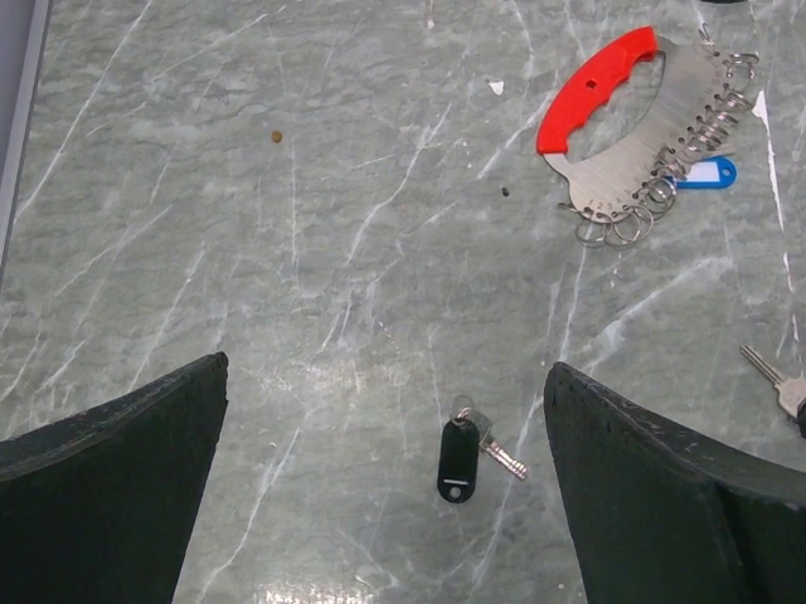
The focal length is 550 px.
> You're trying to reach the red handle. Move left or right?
Right
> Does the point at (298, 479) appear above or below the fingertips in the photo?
Below
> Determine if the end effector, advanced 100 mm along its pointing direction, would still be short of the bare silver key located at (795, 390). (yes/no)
No
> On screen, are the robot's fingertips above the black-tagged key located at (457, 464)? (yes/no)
Yes
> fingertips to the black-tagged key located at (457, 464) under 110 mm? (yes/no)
No
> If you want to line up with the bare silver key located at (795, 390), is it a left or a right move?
Right
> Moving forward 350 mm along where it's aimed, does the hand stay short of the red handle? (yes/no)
No
